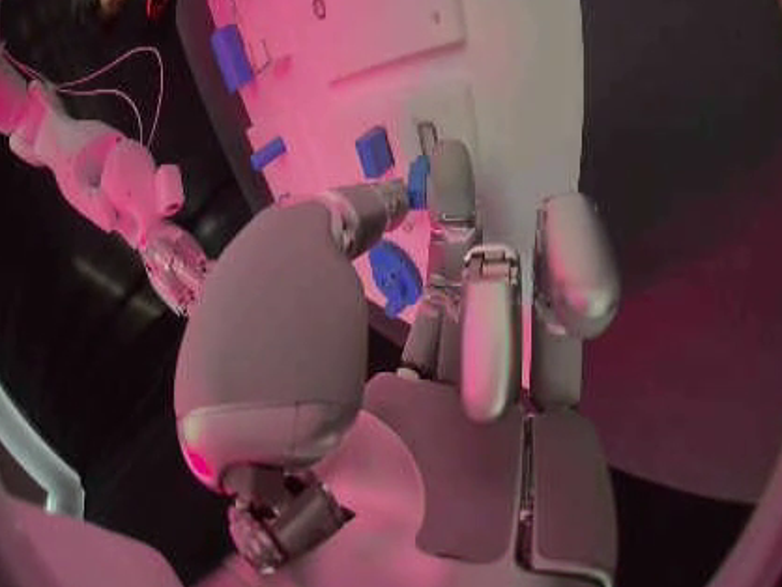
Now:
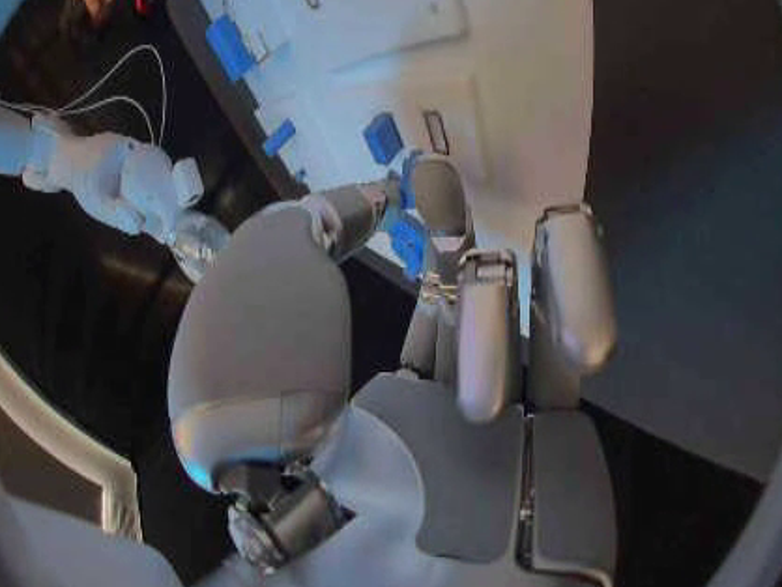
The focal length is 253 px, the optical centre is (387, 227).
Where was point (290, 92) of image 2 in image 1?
[285, 107]
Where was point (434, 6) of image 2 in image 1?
[437, 15]
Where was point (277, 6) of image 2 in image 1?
[285, 14]
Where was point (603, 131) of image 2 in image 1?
[593, 137]
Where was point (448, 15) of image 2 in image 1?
[448, 24]
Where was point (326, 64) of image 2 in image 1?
[325, 75]
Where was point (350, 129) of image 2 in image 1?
[342, 145]
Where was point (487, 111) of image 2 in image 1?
[480, 122]
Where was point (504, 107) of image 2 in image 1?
[497, 117]
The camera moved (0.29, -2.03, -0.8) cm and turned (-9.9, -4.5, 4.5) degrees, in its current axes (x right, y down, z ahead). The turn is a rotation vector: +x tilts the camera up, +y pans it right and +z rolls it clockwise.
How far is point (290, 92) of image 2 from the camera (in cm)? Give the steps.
In image 1: (285, 107)
Lens distortion: too large to triangulate
Estimated depth ≈ 22.6 cm
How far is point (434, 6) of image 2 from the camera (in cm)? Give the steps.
In image 1: (437, 15)
Lens distortion: too large to triangulate
Estimated depth ≈ 8.9 cm
